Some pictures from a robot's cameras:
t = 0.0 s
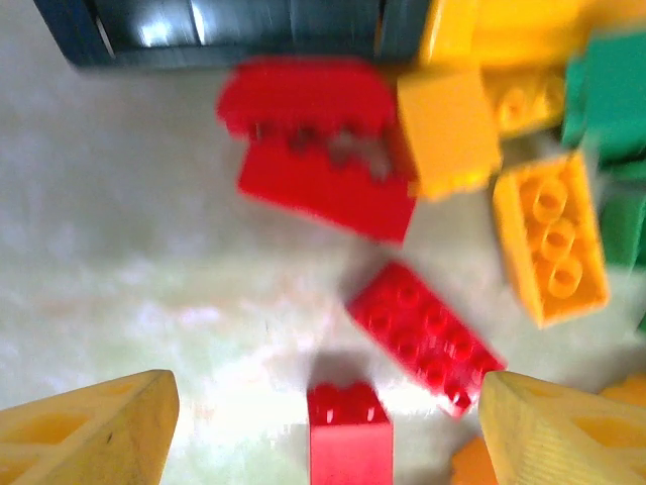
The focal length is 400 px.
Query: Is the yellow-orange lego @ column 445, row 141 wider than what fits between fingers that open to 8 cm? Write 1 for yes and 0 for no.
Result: 0
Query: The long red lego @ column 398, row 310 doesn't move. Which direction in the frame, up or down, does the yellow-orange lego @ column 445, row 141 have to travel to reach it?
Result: down
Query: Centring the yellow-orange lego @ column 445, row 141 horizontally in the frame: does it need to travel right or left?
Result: left
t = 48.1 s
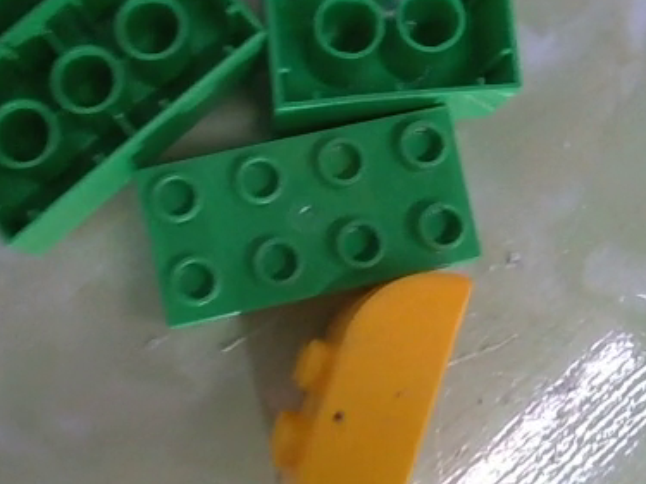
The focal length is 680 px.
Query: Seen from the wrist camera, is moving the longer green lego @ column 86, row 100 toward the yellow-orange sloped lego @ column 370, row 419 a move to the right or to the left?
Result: right
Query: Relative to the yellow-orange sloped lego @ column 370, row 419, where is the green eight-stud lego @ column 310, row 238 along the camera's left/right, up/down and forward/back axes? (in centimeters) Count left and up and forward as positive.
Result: [1.0, 3.3, 1.2]
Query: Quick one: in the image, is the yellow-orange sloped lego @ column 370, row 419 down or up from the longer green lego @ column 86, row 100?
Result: down
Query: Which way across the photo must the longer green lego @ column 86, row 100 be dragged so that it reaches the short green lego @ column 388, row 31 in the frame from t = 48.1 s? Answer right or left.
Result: right
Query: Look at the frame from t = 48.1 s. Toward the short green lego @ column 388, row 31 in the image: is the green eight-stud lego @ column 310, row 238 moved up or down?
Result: up
